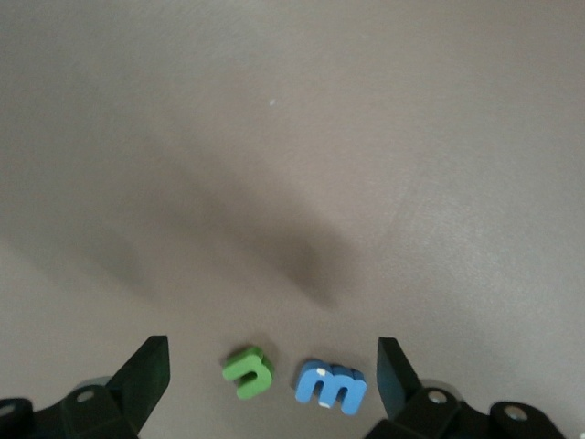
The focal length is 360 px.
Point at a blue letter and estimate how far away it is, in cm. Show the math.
Location: (338, 379)
Edge pixels: (299, 378), (363, 395)
Size in the image = √((363 − 299)² + (395 − 378)²) = 66 px
True size ≈ 3.7 cm
Distance from the camera = focal length × true size ÷ size in the image = 360 × 3.7 ÷ 66 = 20.2 cm
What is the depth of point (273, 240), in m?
0.183
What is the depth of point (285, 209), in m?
0.179
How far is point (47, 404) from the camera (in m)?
0.209
